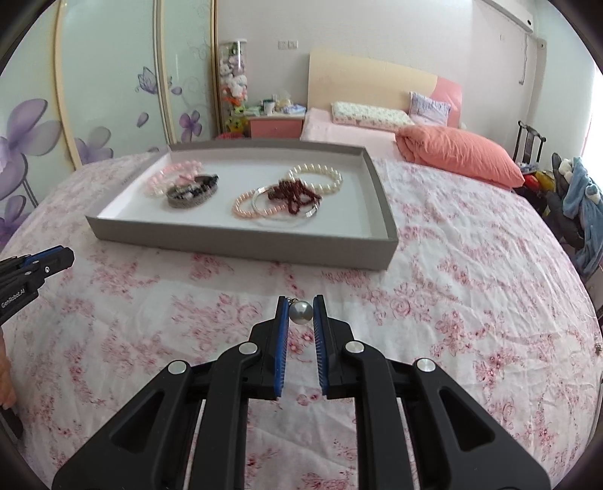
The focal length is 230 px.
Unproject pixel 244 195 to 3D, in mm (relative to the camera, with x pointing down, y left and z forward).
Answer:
(-55, 64, 253)

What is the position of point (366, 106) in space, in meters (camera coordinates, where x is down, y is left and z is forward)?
(-1.181, -0.561, 1.677)

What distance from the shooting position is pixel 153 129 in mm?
1132

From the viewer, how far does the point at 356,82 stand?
5.366ft

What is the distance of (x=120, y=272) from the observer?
6.78 inches

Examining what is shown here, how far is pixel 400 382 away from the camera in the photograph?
0.060 meters

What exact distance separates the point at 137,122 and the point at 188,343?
4.758ft

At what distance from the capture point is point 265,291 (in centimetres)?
17.0

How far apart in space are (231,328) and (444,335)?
15.6 centimetres

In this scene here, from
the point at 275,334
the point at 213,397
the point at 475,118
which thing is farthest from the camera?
the point at 475,118

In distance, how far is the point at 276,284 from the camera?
0.175m

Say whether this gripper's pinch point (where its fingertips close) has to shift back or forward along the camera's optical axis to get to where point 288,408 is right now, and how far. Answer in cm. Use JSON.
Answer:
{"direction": "back", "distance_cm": 2.0}

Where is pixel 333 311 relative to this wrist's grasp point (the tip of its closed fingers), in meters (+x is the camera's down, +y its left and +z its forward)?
(0.011, -0.022, 0.030)

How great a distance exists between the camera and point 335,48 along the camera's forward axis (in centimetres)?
148.2

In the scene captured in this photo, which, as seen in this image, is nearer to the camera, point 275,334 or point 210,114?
point 275,334

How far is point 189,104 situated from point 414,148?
5.363ft

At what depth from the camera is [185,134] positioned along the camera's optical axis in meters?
1.495

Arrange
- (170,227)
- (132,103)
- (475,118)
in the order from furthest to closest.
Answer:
(475,118) → (132,103) → (170,227)

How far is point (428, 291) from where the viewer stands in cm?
17.1

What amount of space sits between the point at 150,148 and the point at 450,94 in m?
2.527

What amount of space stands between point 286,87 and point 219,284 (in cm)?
218.8

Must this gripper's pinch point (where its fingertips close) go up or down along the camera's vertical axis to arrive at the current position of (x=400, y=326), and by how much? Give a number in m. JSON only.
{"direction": "down", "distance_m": 0.023}

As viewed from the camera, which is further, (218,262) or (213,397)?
(218,262)

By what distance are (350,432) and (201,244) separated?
17.7 cm

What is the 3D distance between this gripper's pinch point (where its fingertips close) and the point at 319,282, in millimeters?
51

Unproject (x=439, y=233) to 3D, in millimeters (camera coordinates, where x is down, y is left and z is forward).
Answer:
(-13, -154, 227)

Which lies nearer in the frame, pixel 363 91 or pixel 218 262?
pixel 218 262
